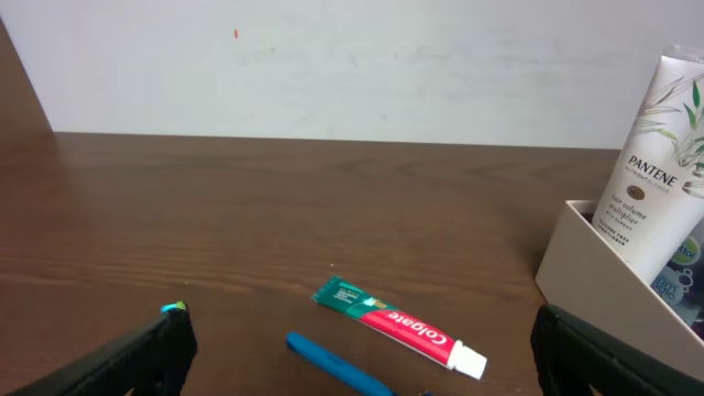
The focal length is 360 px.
**Which direction along each gripper axis, and how far, to get the fingertips on the razor at x=334, y=366?**
I'd say 1.4 cm to the left, 14.3 cm down and 10.1 cm forward.

**how much sideways and how much vertical for the gripper to target the toothpaste at x=398, y=326**
3.4 cm to the right and 13.8 cm down, then it's aligned.

**how far the tube at x=657, y=165 from gripper fingers**
It measures 23.6 cm.

**What is the forward (approach-axis) distance from the jaw tips to the toothpaste at x=398, y=326?**
13.4 cm forward.

